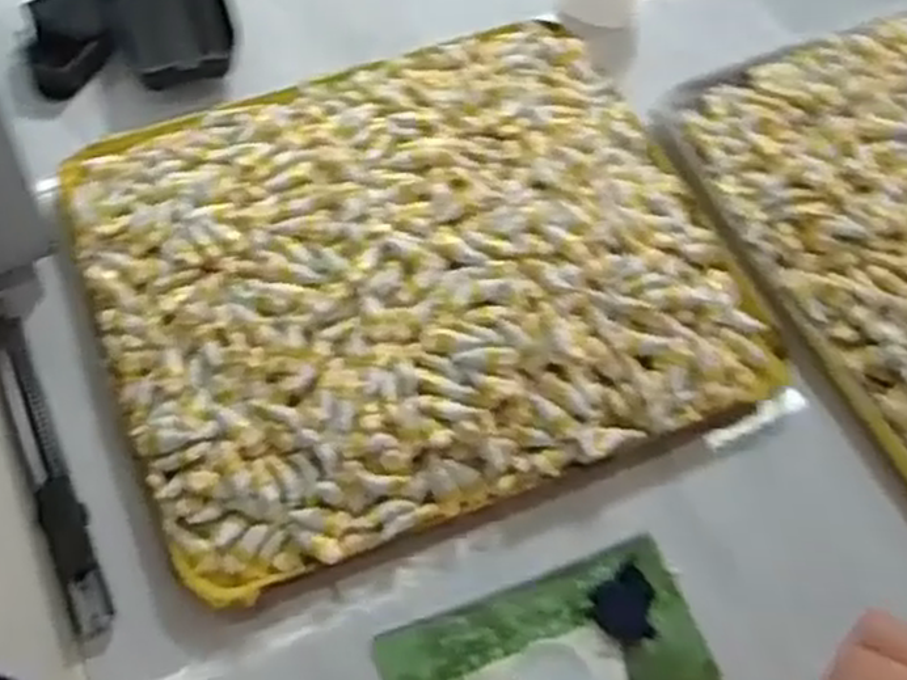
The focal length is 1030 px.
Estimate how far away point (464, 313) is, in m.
0.40
